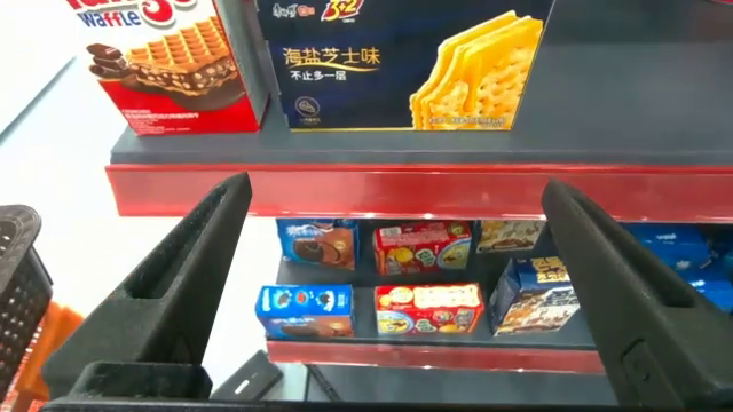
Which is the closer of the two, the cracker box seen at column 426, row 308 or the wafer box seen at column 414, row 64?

The wafer box, it seems.

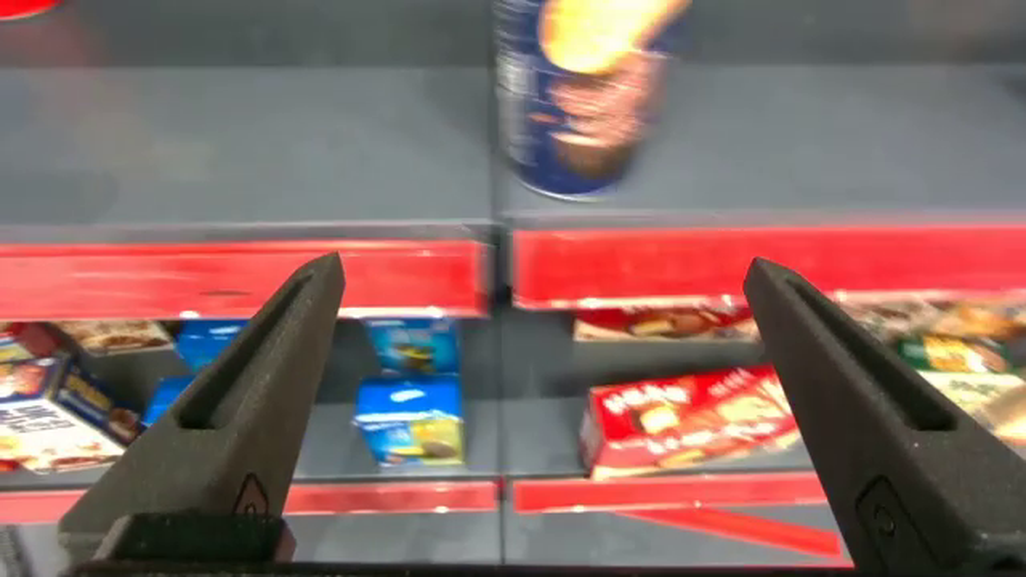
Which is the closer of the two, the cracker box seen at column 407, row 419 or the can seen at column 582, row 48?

The can, it seems.

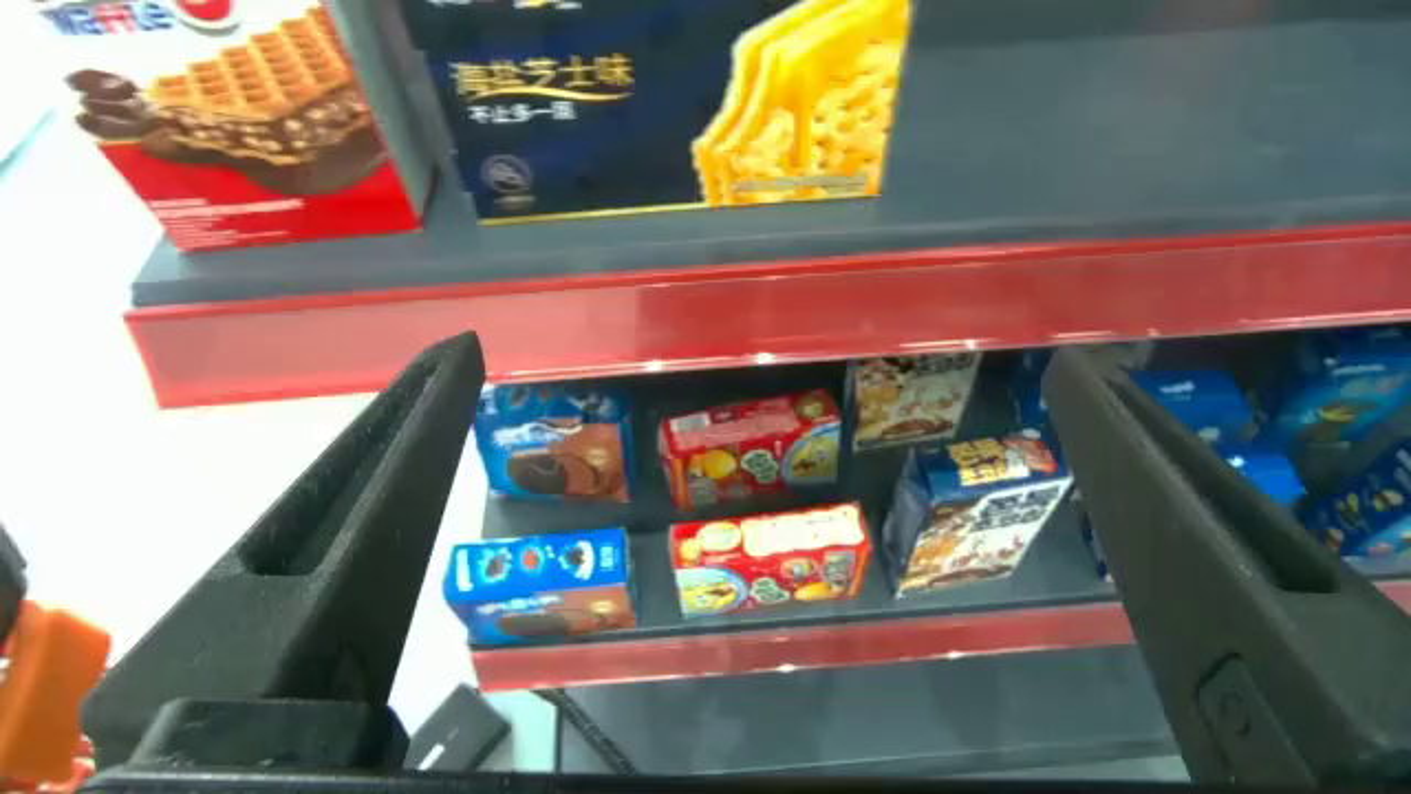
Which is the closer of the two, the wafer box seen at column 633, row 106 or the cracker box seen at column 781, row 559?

The wafer box, it seems.

